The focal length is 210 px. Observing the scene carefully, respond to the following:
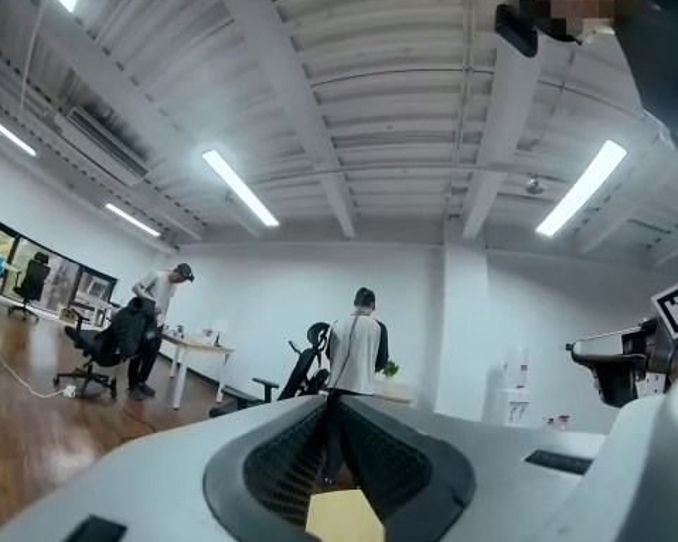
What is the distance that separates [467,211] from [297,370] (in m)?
2.472

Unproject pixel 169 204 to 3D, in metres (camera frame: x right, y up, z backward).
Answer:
(-3.283, 1.340, -3.460)

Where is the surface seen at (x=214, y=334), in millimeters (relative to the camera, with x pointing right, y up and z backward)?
(-1744, -875, -2668)

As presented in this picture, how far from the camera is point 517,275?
241.1 cm

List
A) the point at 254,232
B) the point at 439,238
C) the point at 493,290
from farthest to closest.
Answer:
the point at 254,232
the point at 439,238
the point at 493,290

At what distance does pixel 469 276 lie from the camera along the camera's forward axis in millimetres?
2443

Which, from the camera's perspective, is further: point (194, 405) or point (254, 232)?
point (254, 232)

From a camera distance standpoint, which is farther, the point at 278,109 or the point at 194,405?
the point at 194,405

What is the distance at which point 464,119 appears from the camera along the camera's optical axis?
1476mm

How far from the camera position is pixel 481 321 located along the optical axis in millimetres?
2218

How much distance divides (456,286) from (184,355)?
326.6 centimetres

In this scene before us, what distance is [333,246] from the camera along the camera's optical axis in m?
3.293

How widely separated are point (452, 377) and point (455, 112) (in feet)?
8.643

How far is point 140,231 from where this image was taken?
3552 mm

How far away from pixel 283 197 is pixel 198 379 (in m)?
3.352

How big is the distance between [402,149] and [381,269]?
5.123ft

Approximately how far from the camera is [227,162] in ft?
5.640

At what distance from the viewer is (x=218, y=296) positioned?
357.1 centimetres

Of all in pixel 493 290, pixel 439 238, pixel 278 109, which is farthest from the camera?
pixel 439 238

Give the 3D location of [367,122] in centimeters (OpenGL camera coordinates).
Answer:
(26.0, 137.7, -177.2)

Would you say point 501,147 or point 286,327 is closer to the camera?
point 501,147

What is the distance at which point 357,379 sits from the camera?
136.8cm

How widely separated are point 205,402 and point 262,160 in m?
3.154
